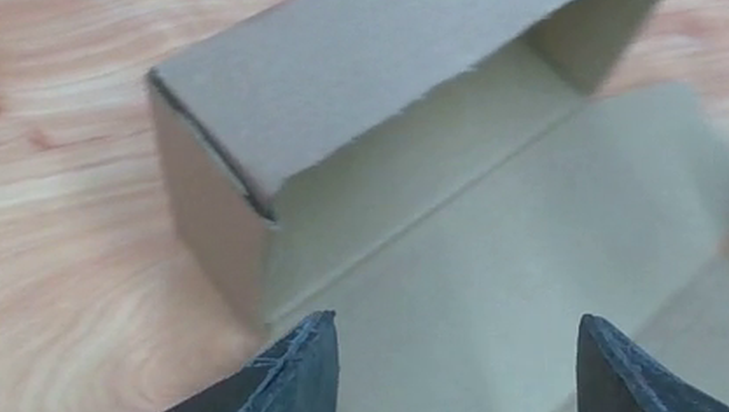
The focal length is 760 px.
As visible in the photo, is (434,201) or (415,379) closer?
(415,379)

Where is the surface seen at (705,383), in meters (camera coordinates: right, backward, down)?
(0.140, -0.293, 0.073)

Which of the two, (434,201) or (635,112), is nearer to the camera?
(434,201)

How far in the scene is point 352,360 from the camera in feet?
0.891

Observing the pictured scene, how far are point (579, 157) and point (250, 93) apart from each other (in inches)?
6.91

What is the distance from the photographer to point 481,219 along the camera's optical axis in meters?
0.302

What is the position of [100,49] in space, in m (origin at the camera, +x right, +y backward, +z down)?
(-0.097, -0.300, -0.058)

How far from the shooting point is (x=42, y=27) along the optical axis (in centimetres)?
29.9

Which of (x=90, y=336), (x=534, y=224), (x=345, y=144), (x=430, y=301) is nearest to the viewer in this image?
(x=345, y=144)

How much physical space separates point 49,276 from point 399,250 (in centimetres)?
12.1

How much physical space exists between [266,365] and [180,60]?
0.365ft

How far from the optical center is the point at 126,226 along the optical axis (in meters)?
0.276

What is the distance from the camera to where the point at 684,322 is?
11.87 inches

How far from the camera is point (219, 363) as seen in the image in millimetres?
264

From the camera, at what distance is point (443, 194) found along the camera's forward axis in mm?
303

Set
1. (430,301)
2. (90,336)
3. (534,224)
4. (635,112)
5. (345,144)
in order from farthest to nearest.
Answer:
1. (635,112)
2. (534,224)
3. (430,301)
4. (90,336)
5. (345,144)

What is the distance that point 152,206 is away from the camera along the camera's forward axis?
281 millimetres

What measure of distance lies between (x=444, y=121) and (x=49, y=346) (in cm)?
16.8

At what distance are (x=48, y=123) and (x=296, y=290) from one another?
0.106 metres

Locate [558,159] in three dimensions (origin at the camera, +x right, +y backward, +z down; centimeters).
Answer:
(8.4, -32.0, -2.0)

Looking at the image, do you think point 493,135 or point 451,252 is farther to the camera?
point 493,135

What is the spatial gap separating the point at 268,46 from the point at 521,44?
16.9cm

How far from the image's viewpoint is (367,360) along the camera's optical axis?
27.3cm
